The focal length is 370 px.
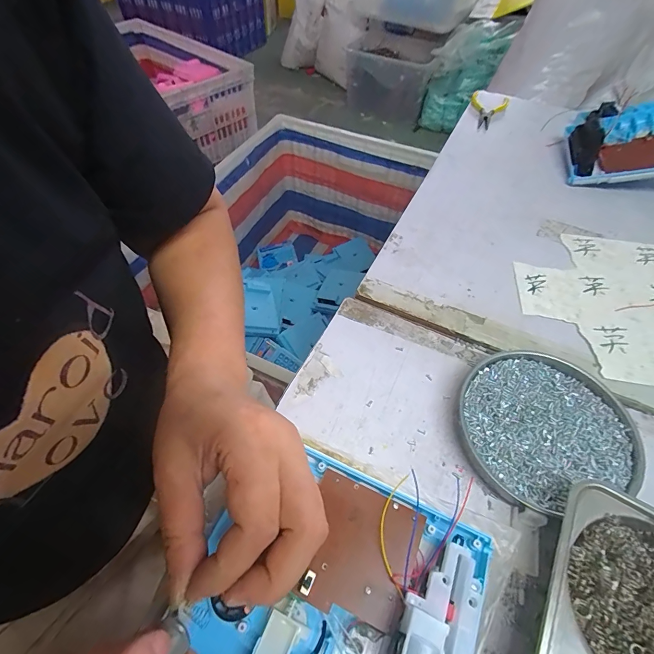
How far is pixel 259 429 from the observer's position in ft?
0.577

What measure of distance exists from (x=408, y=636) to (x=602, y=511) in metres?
0.158

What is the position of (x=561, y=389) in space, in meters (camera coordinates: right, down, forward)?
(0.209, 0.055, 0.328)

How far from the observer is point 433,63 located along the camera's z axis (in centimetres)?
185.3

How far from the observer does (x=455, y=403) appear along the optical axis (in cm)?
33.2

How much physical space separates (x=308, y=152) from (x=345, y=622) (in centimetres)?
124.4

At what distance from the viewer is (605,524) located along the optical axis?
0.796 ft

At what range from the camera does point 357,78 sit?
2007 millimetres

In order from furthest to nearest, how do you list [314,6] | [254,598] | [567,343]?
1. [314,6]
2. [567,343]
3. [254,598]

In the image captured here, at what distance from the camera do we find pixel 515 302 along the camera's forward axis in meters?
0.395

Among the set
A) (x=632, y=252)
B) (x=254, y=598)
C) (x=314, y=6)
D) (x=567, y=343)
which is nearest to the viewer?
(x=254, y=598)

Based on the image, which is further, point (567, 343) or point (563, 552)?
point (567, 343)

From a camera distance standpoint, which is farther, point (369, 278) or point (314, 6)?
point (314, 6)

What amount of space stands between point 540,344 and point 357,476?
23.1 cm

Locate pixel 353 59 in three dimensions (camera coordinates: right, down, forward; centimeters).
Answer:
(14.1, -144.6, 199.3)

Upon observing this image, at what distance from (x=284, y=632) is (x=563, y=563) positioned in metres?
0.176

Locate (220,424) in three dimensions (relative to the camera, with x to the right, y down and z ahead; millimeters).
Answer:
(-52, 47, 178)

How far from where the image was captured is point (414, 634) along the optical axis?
0.187 metres

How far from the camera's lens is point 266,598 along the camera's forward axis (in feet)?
0.510

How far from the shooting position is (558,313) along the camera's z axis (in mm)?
387

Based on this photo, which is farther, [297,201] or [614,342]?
[297,201]

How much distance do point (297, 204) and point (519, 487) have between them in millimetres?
1268

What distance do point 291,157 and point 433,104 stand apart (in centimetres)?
110.5
